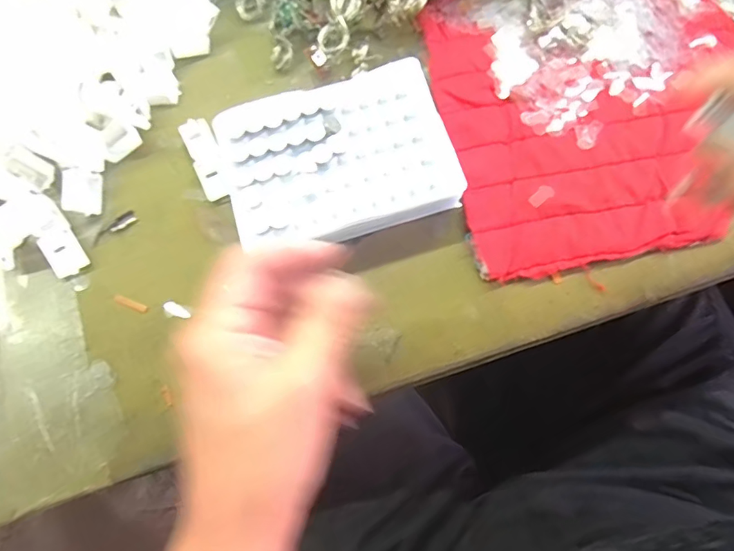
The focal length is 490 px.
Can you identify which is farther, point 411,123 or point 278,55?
point 278,55

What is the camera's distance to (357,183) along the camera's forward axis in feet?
0.927

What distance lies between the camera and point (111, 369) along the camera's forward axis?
11.40 inches

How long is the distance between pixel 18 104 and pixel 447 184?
276 millimetres

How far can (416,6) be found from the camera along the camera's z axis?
315mm

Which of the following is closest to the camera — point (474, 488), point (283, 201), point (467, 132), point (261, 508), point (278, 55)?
point (261, 508)

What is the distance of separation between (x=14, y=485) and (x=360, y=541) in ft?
0.697

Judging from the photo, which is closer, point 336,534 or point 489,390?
point 336,534

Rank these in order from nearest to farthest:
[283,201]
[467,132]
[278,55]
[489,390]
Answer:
[283,201], [467,132], [278,55], [489,390]

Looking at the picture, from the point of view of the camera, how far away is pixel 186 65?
34.7 cm

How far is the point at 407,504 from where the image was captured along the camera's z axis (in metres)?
0.353

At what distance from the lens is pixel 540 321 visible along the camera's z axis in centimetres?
28.6

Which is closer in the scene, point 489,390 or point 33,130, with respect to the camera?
point 33,130

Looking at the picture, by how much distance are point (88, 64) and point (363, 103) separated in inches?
7.59

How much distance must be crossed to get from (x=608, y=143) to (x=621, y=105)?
0.096 feet

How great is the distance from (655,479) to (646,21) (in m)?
0.327

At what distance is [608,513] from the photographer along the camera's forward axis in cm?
33.2

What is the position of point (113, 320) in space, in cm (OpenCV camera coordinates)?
(-15.5, 2.7, 29.8)

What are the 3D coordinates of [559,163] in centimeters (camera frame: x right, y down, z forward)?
(12.1, -7.0, 30.5)

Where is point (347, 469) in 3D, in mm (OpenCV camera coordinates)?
(-14, 141, 353)

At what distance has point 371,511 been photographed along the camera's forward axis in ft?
1.133

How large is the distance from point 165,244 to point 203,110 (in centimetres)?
10.1

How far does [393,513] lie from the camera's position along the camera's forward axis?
1.142 ft
